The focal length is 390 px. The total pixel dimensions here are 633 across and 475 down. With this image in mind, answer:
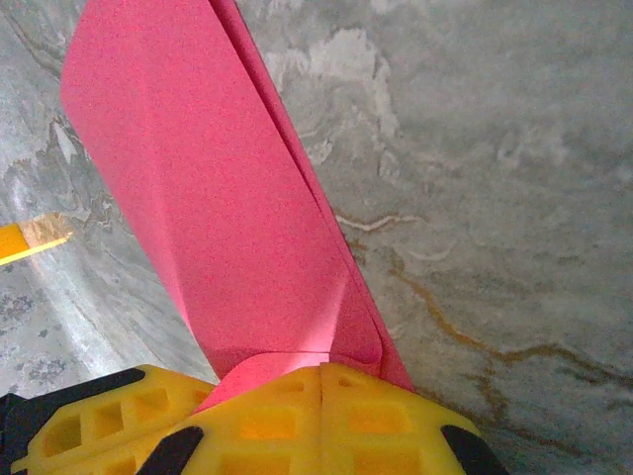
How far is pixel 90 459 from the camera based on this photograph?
107 millimetres

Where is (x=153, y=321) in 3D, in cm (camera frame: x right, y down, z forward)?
(-7.8, 4.0, 18.3)

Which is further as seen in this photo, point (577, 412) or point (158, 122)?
point (158, 122)

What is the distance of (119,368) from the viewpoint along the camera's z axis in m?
0.31

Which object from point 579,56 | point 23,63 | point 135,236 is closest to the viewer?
point 579,56

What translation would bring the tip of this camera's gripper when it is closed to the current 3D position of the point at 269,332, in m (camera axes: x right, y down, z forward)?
(-0.014, -0.010, 0.010)

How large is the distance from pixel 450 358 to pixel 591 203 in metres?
0.03

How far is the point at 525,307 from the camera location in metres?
0.05

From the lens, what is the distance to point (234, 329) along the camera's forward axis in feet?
0.39

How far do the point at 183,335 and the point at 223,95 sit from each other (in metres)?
0.11

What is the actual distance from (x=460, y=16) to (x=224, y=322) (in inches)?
4.05

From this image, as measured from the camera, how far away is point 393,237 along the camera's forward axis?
6.4 centimetres

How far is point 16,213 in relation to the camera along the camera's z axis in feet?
1.24

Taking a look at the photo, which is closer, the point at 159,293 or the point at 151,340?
the point at 159,293

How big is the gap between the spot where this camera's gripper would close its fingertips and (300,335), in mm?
13

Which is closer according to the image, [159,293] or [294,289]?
[294,289]

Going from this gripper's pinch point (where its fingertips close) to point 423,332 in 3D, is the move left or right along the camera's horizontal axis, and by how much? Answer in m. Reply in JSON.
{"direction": "right", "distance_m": 0.018}

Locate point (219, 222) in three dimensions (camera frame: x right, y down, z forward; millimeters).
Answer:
(-25, -4, 100)

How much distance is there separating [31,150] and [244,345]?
0.657ft

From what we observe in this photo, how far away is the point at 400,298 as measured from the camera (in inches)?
2.69

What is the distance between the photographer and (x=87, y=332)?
1.142 ft

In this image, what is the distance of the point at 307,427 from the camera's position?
0.209 ft

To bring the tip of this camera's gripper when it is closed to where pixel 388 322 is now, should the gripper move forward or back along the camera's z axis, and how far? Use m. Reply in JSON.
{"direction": "back", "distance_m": 0.021}

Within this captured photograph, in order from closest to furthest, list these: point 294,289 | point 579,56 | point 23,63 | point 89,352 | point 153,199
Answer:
1. point 579,56
2. point 294,289
3. point 153,199
4. point 23,63
5. point 89,352

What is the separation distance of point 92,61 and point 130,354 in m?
0.20

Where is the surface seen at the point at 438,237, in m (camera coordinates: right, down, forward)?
(0.018, 0.000, 0.058)

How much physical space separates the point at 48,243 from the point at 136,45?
285 millimetres
